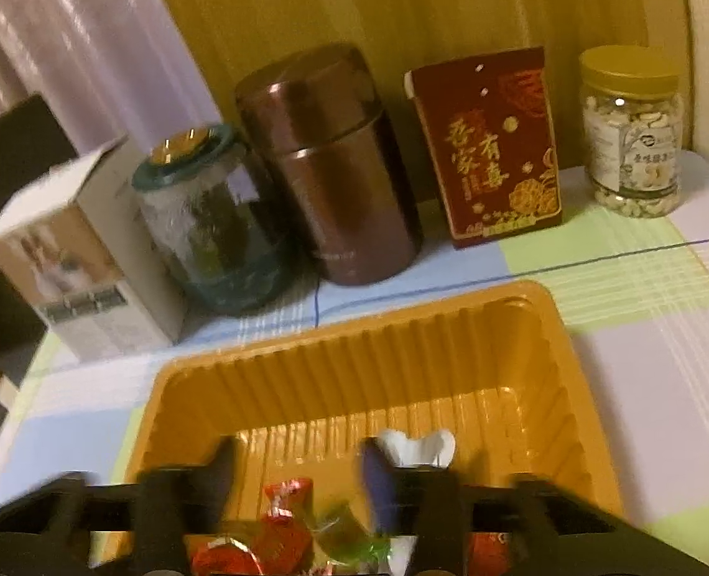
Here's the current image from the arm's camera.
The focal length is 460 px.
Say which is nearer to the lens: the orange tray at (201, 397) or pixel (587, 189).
The closer one is the orange tray at (201, 397).
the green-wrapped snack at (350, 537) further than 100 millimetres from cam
Yes
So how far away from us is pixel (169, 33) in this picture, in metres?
1.049 metres from the camera.
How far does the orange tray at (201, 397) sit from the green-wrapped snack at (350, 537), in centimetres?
14.8 centimetres or so.
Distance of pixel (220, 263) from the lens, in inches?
About 15.0 inches from the camera.
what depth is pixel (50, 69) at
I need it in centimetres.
105.9 centimetres from the camera.
